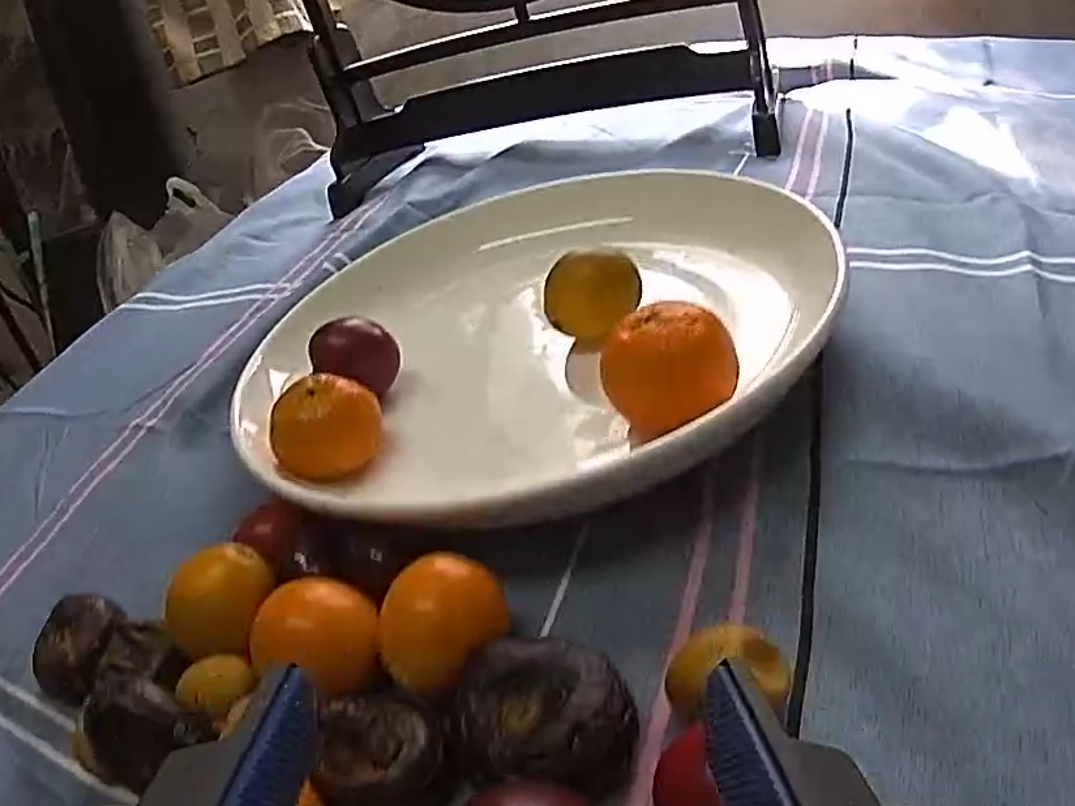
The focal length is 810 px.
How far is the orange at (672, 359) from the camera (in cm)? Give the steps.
Actual span ~ 4.4 cm
Edge pixels: (608, 396), (727, 330)
Span in the image = sqrt((727 - 608)**2 + (396 - 330)**2) = 136 px
Depth = focal length * actual span / span in the image = 810 * 4.4 / 136 = 26.2 cm
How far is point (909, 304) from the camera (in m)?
0.300
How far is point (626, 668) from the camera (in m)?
0.206
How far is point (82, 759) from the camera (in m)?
0.220
